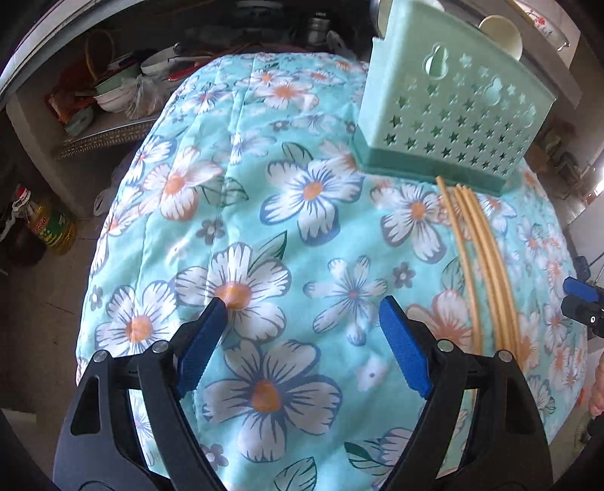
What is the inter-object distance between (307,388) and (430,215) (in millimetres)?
148

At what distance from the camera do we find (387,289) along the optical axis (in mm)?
132

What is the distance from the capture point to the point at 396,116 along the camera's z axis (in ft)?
0.458

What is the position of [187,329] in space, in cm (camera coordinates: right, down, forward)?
(-4.7, 3.6, 8.0)

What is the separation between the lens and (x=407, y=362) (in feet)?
0.250

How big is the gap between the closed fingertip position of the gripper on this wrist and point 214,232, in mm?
68

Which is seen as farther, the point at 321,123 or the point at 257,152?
the point at 321,123

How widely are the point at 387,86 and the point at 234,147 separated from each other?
4.83 inches

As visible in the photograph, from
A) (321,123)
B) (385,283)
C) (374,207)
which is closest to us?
(385,283)

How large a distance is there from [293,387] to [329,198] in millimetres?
118

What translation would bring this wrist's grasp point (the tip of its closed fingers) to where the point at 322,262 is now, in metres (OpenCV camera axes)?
(0.011, -0.022, 0.004)

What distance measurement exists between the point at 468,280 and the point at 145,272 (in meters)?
0.218

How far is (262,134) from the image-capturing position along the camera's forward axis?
177 millimetres

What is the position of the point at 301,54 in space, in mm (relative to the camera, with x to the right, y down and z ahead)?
(-3, -294, 283)

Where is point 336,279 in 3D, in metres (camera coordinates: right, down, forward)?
(0.019, 0.023, 0.131)

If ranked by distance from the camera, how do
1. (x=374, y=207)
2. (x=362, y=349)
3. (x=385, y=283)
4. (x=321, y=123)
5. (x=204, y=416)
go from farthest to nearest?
(x=321, y=123) → (x=374, y=207) → (x=385, y=283) → (x=362, y=349) → (x=204, y=416)

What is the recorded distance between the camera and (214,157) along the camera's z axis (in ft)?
0.526

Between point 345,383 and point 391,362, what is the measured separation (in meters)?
0.029

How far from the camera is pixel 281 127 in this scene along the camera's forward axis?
0.602 feet

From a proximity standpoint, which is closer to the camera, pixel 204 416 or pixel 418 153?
pixel 204 416

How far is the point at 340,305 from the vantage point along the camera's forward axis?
0.124 metres

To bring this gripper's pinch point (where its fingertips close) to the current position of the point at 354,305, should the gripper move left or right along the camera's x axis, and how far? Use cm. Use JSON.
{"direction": "right", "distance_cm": 2.9}

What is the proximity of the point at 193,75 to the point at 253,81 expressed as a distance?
0.123 meters

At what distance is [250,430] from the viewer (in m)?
0.082

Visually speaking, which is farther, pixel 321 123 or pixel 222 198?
pixel 321 123

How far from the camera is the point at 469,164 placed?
167mm

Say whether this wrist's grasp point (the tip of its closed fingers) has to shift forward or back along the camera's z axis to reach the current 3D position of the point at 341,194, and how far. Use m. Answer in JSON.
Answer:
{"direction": "forward", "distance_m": 0.026}
